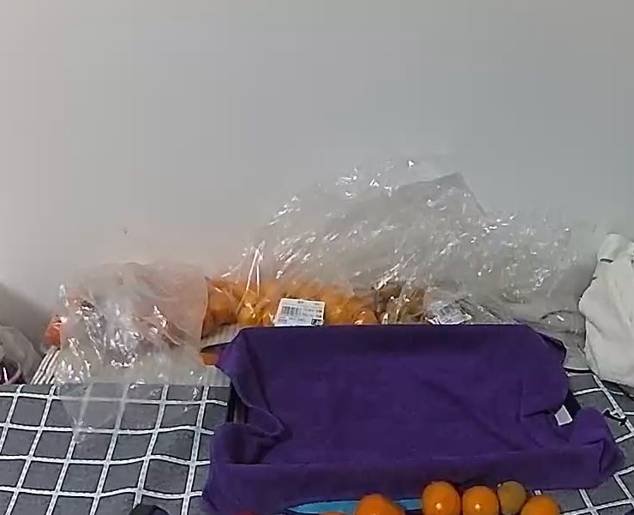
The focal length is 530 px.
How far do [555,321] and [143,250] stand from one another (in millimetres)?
557

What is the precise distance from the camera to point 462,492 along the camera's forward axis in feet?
1.25

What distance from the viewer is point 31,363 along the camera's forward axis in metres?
0.64

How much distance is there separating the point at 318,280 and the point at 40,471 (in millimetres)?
393

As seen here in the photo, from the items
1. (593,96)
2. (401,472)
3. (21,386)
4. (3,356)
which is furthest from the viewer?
(593,96)

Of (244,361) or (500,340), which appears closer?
(244,361)

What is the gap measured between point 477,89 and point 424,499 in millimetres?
503

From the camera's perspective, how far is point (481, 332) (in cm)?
56.4

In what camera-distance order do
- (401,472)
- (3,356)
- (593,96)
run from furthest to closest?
1. (593,96)
2. (3,356)
3. (401,472)

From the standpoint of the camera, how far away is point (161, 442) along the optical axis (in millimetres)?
447

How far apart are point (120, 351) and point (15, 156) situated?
340 millimetres

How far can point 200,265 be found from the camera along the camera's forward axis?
70.5cm

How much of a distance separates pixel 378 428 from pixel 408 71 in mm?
429

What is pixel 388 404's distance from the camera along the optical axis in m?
0.50

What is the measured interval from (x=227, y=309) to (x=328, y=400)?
204 millimetres

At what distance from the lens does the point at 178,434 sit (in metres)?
0.46

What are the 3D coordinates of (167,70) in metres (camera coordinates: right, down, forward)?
(-0.190, -0.237, 0.613)

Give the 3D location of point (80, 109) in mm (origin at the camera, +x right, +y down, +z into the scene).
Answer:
(-310, -203, 621)

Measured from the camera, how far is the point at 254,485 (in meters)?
0.37

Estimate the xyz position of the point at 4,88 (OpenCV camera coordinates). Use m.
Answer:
(-0.426, -0.247, 0.601)

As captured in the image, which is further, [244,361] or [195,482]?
[244,361]

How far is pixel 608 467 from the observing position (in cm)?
39.2

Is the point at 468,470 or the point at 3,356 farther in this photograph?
the point at 3,356
